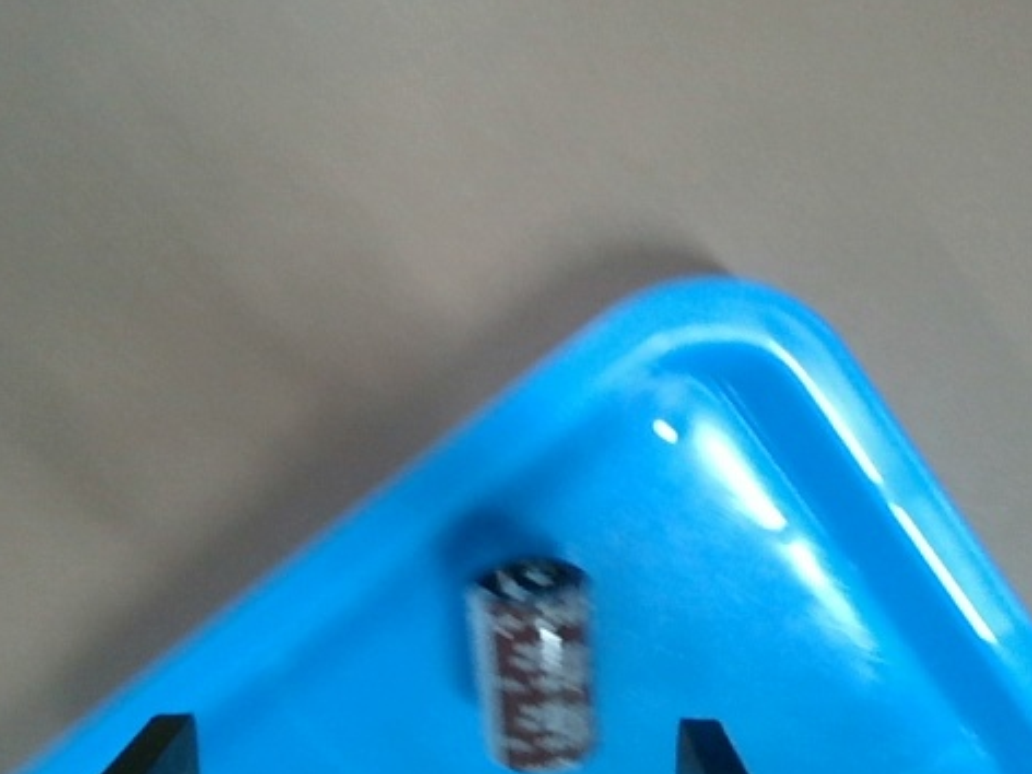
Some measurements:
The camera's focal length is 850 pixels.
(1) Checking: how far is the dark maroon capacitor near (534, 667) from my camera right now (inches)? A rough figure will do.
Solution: 8
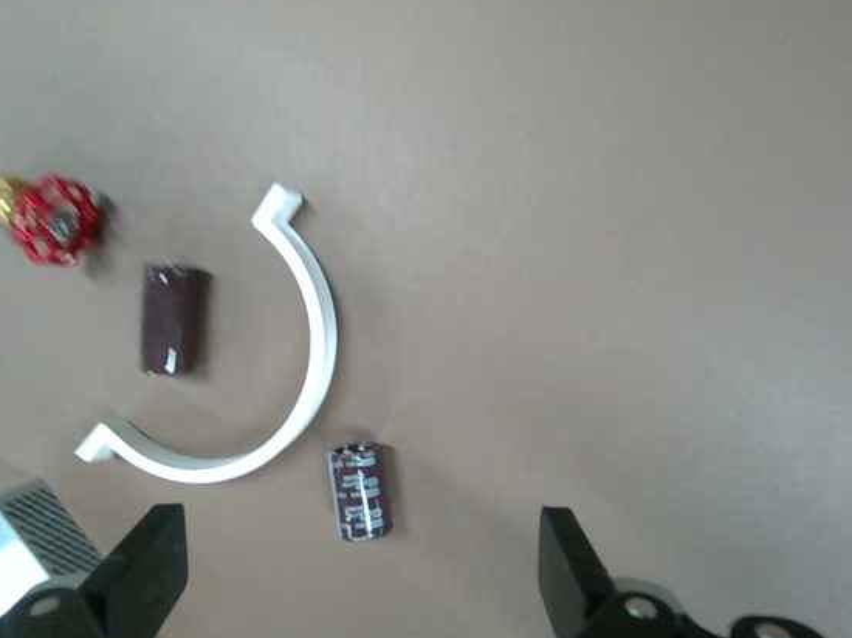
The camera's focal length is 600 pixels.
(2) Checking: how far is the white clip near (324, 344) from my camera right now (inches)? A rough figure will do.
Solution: 13
